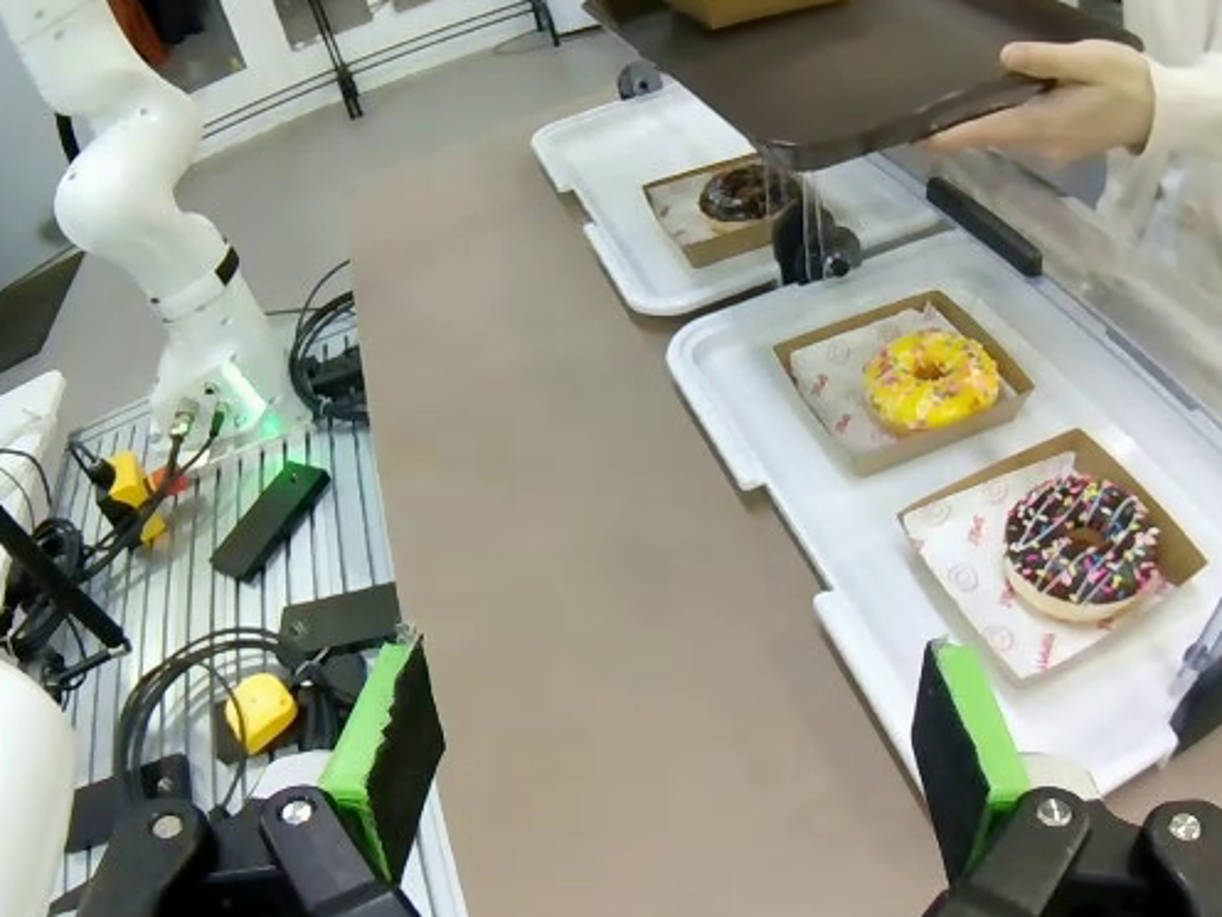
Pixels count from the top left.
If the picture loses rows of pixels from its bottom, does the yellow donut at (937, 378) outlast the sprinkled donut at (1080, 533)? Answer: yes
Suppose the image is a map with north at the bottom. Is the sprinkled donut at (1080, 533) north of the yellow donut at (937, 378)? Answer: yes
